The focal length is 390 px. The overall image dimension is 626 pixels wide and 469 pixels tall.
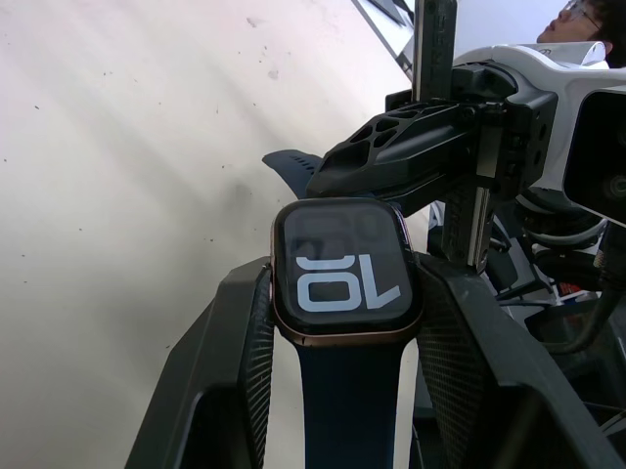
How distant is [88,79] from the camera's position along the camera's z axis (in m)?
0.168

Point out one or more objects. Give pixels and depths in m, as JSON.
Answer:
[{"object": "watch", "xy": [346, 278], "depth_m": 0.089}]

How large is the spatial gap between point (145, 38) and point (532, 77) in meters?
0.190

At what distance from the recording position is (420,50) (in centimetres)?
12.7

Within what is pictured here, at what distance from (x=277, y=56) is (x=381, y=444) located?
288 millimetres

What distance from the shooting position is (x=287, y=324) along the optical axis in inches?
3.23

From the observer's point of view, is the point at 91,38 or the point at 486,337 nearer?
the point at 486,337

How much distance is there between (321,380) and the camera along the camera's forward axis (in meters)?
0.087

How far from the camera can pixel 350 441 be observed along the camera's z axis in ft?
0.298

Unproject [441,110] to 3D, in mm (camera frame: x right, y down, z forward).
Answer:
(44, -41, 128)

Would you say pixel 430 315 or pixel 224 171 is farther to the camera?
pixel 224 171

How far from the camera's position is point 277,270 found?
0.297ft

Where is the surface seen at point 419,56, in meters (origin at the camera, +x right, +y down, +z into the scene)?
(0.036, -0.059, 0.128)

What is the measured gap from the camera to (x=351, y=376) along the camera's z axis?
8.8cm

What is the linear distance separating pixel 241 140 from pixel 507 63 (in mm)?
141

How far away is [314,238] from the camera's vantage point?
9.7 centimetres

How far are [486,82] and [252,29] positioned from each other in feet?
0.688

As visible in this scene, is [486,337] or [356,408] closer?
[486,337]
